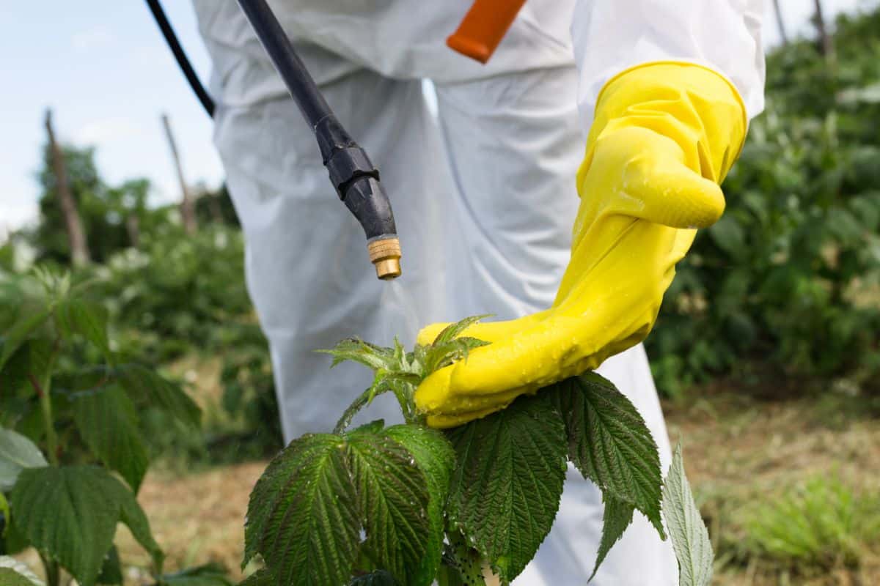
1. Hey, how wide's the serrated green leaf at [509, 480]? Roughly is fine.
~71 millimetres
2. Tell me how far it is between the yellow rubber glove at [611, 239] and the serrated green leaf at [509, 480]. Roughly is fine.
~203 millimetres
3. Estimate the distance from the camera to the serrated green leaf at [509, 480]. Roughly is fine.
~825 millimetres
